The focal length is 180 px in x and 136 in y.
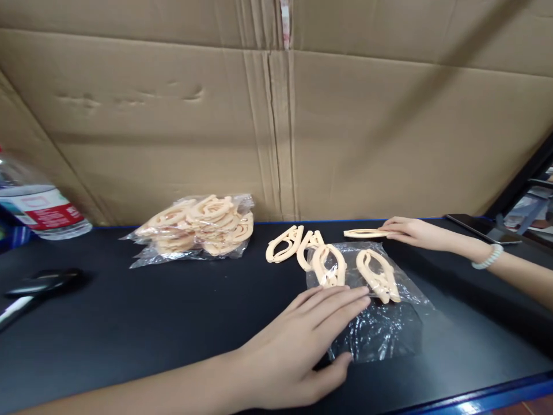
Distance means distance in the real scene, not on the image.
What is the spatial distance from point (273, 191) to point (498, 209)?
2.244ft

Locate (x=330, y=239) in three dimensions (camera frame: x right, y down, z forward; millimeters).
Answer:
(120, 94, 394)

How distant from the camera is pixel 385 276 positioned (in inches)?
10.50

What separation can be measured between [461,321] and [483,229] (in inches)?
19.13

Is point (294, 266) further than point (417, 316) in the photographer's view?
Yes

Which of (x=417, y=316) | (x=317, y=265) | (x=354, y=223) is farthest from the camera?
(x=354, y=223)

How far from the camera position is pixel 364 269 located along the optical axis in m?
0.291

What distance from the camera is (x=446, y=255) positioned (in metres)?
0.303

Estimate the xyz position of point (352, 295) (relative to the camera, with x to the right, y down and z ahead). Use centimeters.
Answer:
(8.9, 14.0, 20.3)

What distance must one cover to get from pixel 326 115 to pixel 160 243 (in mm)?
421

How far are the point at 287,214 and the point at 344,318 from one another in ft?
1.080

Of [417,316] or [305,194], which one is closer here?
[417,316]

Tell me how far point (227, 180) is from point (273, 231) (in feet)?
0.621

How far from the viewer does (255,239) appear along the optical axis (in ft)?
1.343

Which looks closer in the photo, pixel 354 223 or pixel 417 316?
pixel 417 316

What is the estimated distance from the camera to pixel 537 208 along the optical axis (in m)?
1.115

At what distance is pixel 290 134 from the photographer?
36.0cm

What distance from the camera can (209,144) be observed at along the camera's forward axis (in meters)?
0.418

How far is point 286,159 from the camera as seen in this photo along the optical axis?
1.301 feet

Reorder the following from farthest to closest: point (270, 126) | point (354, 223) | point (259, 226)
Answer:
point (259, 226) > point (354, 223) > point (270, 126)

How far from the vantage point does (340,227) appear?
1.362ft

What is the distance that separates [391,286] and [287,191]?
32.1 cm

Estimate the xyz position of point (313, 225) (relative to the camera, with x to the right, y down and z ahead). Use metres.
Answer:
(0.089, 0.058, 0.430)
